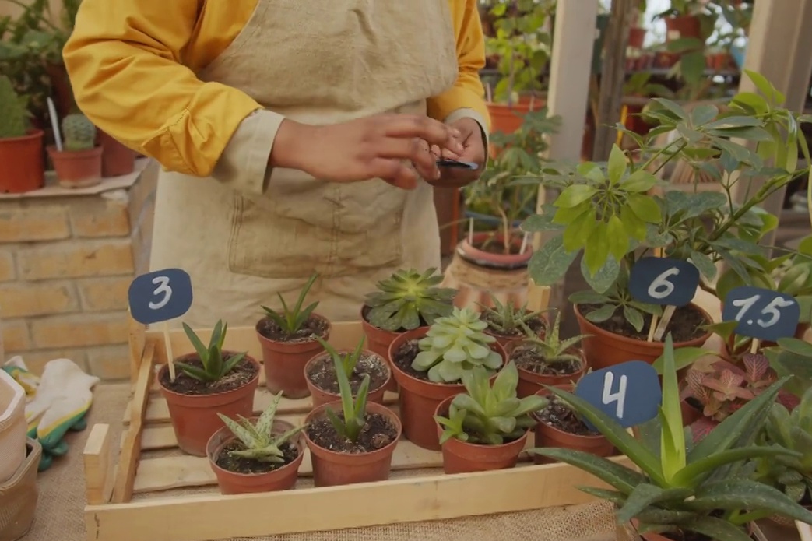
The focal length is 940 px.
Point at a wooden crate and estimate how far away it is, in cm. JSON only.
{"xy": [212, 514], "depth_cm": 82.4}
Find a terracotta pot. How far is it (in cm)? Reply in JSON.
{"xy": [625, 346], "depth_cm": 99.1}
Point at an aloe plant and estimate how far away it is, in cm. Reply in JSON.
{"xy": [689, 468], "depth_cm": 73.4}
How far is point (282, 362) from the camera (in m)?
1.022
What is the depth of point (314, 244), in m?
1.178
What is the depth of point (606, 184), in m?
0.856
